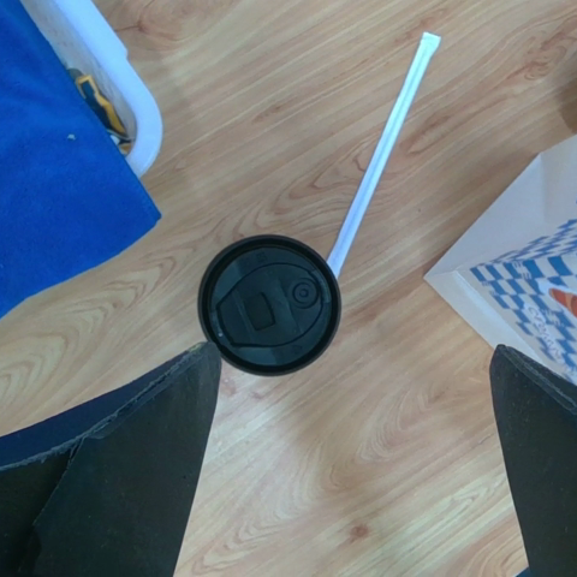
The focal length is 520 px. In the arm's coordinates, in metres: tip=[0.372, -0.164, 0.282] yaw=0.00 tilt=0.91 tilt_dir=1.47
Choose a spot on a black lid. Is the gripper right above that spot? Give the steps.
Black lid: at (269, 289)
Going straight down, the gripper lands at: (320, 331)
Error right in the picture ≈ -0.031 m
Error up in the picture ≈ 0.026 m
Picture right, in the arm's axes = (cos(yaw), sin(yaw)) = (cos(0.00), sin(0.00)) = (1.000, 0.000)
Picture up, in the arm's axes = (-sin(yaw), cos(yaw)) = (0.000, 1.000)
Move = error right * picture right + error up * picture up = -0.031 * (1.000, 0.000) + 0.026 * (0.000, 1.000) = (-0.031, 0.026) m
New position = tip + move = (0.372, -0.164) + (-0.031, 0.026) = (0.341, -0.138) m
Distance to move = sqrt((-0.031)^2 + 0.026^2) = 0.040 m
Lined up (within 0.02 m)? 0.040 >= 0.02, so no
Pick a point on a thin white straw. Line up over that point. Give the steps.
Thin white straw: at (429, 41)
Going straight down, the gripper lands at: (320, 331)
Error right in the picture ≈ 0.094 m
Error up in the picture ≈ 0.240 m
Picture right, in the arm's axes = (cos(yaw), sin(yaw)) = (cos(0.00), sin(0.00)) = (1.000, 0.000)
Picture up, in the arm's axes = (-sin(yaw), cos(yaw)) = (0.000, 1.000)
Move = error right * picture right + error up * picture up = 0.094 * (1.000, 0.000) + 0.240 * (0.000, 1.000) = (0.094, 0.240) m
New position = tip + move = (0.372, -0.164) + (0.094, 0.240) = (0.466, 0.076) m
Distance to move = sqrt(0.094^2 + 0.240^2) = 0.258 m
Lined up already (within 0.02 m)? 0.258 >= 0.02, so no
